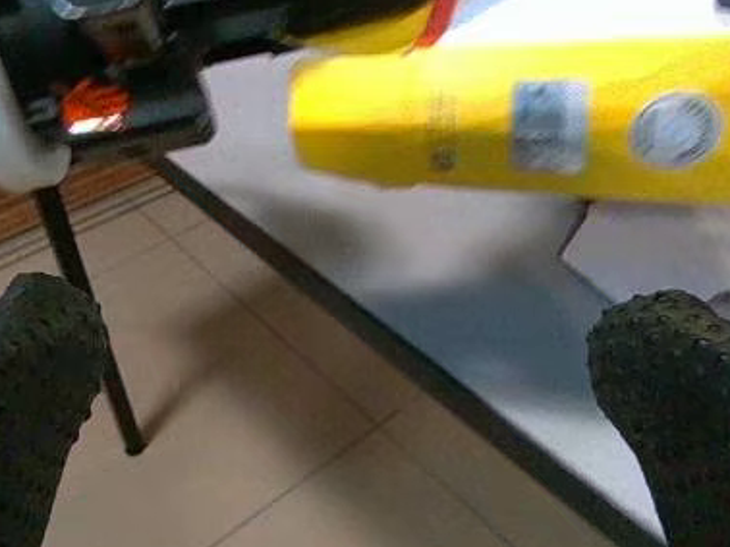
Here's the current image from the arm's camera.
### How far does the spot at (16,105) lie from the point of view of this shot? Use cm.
13.5

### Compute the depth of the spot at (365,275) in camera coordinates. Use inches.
9.9

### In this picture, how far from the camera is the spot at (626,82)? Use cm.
14.5

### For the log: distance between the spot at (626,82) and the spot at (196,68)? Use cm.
8.0

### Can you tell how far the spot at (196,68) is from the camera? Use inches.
5.5

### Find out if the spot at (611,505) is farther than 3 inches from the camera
yes

